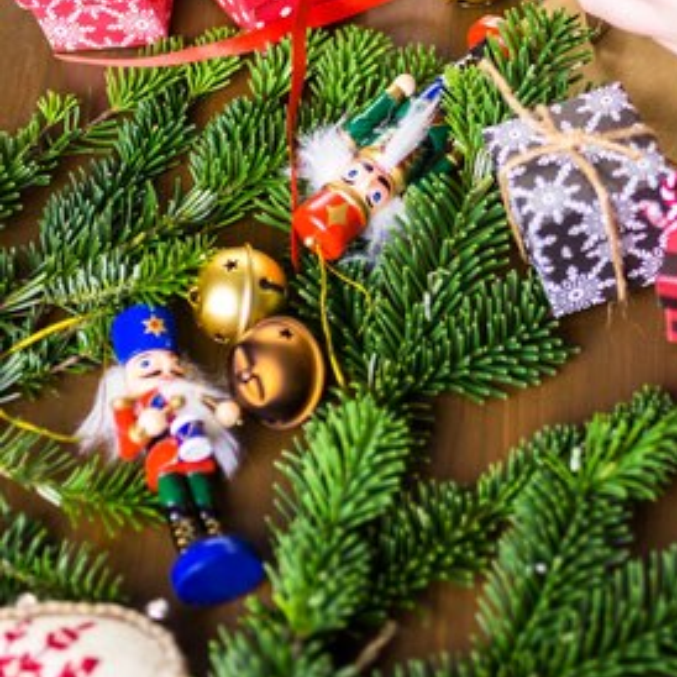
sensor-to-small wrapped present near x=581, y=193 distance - 66.4 centimetres
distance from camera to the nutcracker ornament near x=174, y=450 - 64.9 centimetres
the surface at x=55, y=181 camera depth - 72.7 centimetres
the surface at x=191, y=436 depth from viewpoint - 65.1 centimetres
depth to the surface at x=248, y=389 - 65.5 centimetres
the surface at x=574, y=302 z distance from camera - 67.5 centimetres
